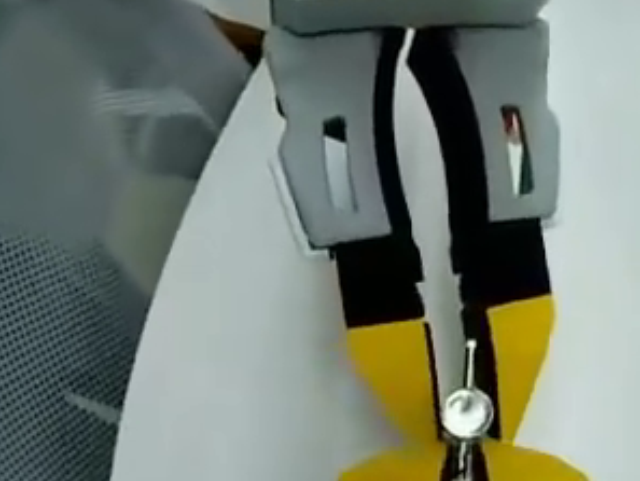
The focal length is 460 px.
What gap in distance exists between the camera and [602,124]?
8.52 inches

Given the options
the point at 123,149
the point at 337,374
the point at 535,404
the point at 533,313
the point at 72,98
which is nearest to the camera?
the point at 533,313

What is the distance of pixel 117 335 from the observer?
0.805ft

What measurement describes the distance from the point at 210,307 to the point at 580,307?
0.556 feet

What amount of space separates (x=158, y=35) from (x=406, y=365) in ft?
0.842

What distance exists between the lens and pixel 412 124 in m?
0.245

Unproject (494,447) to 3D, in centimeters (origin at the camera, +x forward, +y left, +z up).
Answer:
(9.8, -4.0, -5.1)

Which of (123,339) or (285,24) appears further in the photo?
(123,339)

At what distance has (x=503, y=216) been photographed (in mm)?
115

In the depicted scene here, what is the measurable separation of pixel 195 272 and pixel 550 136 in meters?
0.177

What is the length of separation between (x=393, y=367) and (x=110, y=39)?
0.252 m

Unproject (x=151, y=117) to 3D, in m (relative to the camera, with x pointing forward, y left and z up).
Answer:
(0.270, 0.110, 0.075)

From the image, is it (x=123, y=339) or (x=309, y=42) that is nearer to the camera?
(x=309, y=42)

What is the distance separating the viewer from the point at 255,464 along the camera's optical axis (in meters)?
0.172

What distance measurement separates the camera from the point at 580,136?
0.706ft

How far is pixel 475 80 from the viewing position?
0.116m

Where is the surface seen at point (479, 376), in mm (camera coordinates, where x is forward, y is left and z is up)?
(117, -43, -38)

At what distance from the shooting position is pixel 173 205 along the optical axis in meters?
0.281

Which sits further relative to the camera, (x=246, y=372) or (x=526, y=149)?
(x=246, y=372)

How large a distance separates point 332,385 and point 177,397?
7.4 centimetres

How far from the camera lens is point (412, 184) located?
0.734 feet

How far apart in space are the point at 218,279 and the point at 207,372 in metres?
0.046

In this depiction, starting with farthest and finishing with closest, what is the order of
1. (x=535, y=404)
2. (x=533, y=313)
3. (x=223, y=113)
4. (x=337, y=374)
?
1. (x=223, y=113)
2. (x=337, y=374)
3. (x=535, y=404)
4. (x=533, y=313)
